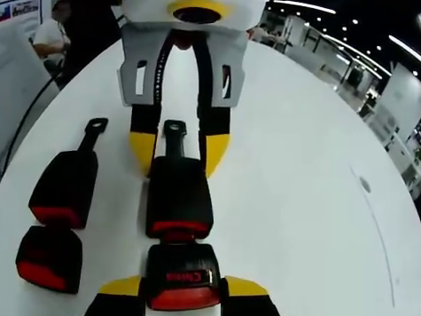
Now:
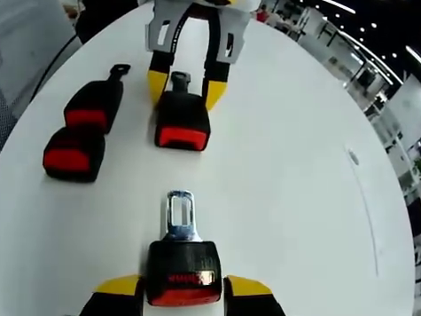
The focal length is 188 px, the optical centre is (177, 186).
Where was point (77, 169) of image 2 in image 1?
[54, 286]
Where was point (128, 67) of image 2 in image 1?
[106, 121]
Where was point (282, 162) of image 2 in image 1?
[294, 228]
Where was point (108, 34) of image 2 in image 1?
[89, 74]
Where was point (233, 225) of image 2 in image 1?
out of view
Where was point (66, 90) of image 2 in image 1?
[39, 158]
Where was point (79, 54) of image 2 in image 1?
[54, 105]
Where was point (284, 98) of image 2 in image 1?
[290, 134]
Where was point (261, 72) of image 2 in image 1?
[261, 104]
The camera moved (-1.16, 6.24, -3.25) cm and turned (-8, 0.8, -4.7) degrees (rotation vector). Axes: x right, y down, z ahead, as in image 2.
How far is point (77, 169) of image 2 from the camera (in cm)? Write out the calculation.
Same point in image 1: (54, 286)
Lens distortion: too large to triangulate
Depth by eye ≈ 13.9 cm
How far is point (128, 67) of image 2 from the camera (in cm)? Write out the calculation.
Same point in image 1: (106, 121)
Lens distortion: too large to triangulate
Depth by eye ≈ 24.1 cm
